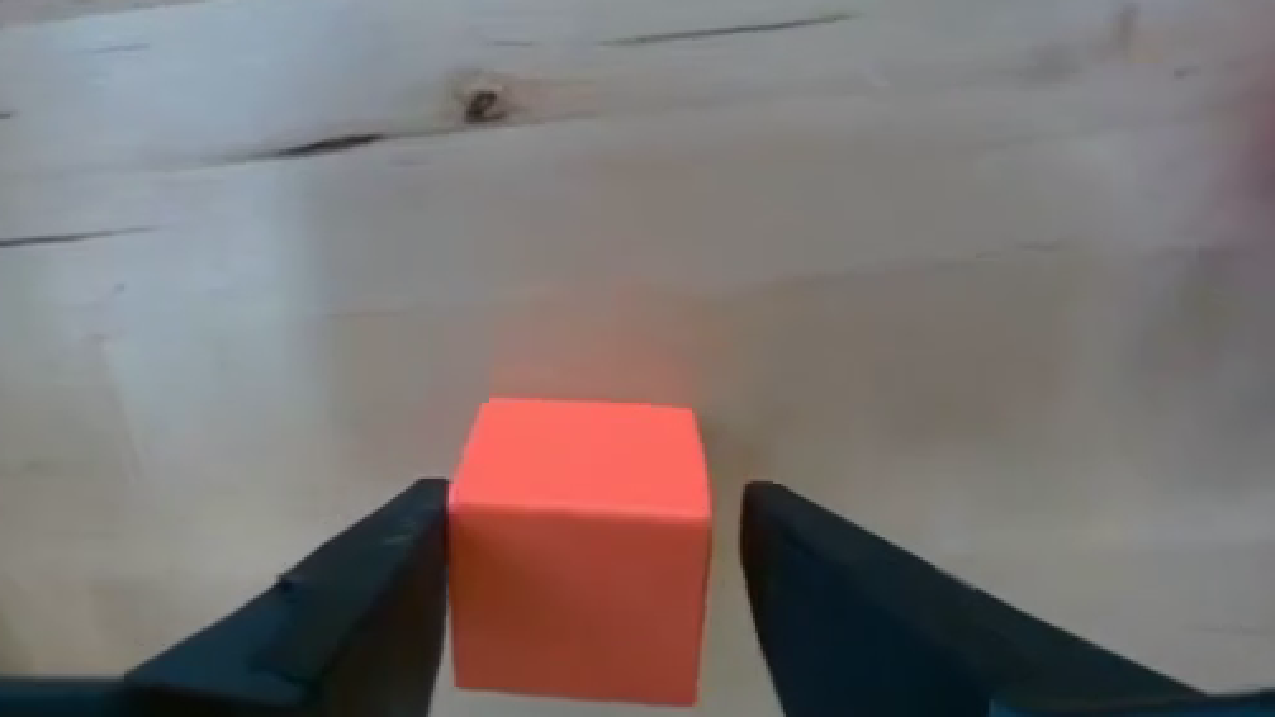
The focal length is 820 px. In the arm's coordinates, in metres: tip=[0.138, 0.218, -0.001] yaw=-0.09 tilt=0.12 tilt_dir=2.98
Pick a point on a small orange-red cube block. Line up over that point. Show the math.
Small orange-red cube block: pixel (581, 553)
Spot straight below the gripper: (611, 522)
Offset right in the picture ≈ -0.002 m
Offset up in the picture ≈ 0.005 m, ignoring height (the point only appears below the landing spot because of the viewpoint)
Picture right, in the arm's axes = (cos(yaw), sin(yaw)) = (cos(-0.09), sin(-0.09)) = (0.996, -0.090)
Picture up, in the arm's axes = (-sin(yaw), cos(yaw)) = (0.090, 0.996)
Move = offset right × picture right + offset up × picture up = -0.002 × (0.996, -0.090) + 0.005 × (0.090, 0.996) = (-0.002, 0.005) m
Goal = tip + move = (0.138, 0.218) + (-0.002, 0.005) = (0.136, 0.223) m
Length of the move = √((-0.002)² + 0.005²) = 0.005 m
Lined up already (within 0.02 m)? 0.005 < 0.02, so yes
